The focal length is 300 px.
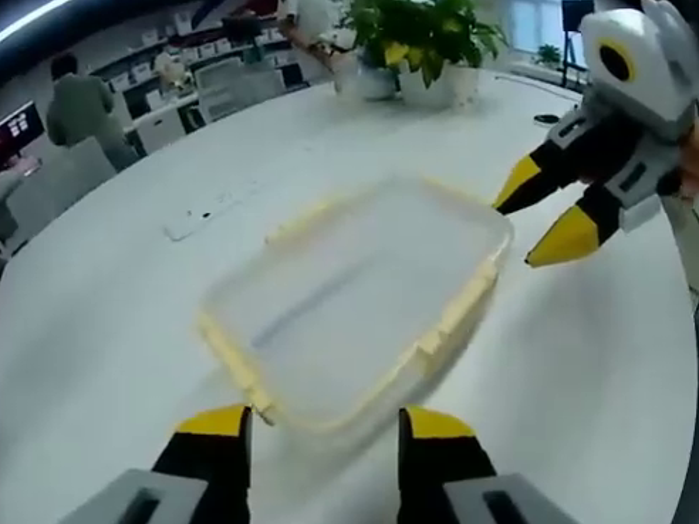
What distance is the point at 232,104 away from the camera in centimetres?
217.1

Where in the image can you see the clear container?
(353, 308)

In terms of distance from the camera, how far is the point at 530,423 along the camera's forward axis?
0.452ft

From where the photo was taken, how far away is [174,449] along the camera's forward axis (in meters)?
0.062

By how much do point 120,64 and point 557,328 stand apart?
19.000ft

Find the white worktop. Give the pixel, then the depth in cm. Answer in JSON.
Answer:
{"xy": [90, 344], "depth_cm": 21.2}

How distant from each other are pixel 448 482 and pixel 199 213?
0.404 m

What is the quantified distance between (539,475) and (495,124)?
617 mm

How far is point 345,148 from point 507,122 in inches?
15.00

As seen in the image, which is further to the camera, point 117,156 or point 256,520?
point 117,156

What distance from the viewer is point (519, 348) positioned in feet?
0.583

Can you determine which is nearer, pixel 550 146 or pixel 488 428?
pixel 488 428

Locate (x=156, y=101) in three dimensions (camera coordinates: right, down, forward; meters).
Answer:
(-2.935, -2.547, 3.465)

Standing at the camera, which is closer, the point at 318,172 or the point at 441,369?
the point at 441,369

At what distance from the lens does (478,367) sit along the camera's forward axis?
0.571 feet

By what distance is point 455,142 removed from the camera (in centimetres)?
45.3

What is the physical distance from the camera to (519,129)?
19.88 inches

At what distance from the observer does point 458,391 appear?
0.538 ft

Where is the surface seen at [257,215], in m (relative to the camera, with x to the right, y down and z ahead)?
(-0.108, -0.056, 0.341)
